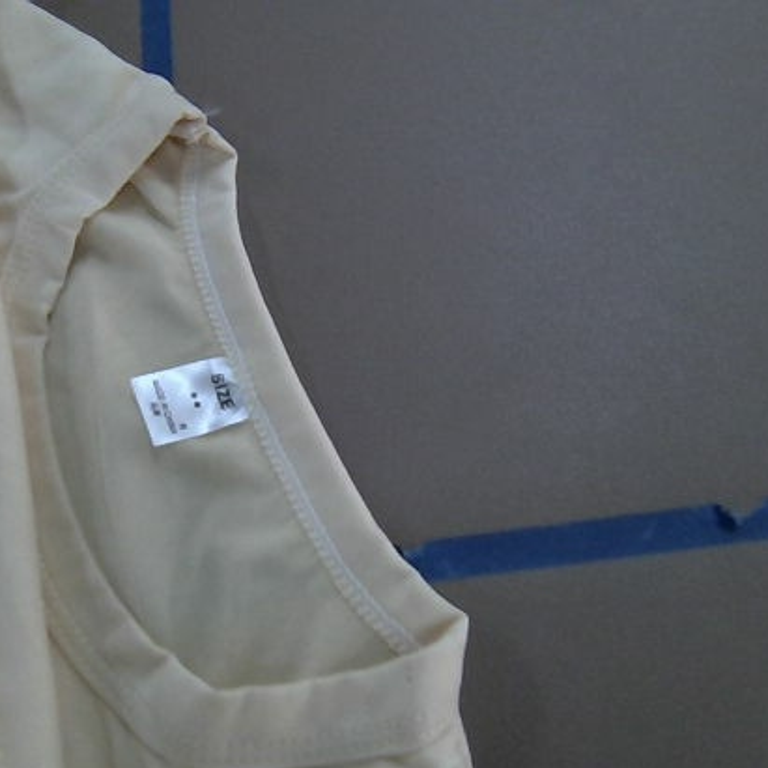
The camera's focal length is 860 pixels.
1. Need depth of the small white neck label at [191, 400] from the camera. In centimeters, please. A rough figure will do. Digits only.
22
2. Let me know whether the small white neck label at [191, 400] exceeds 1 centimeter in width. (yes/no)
Yes.
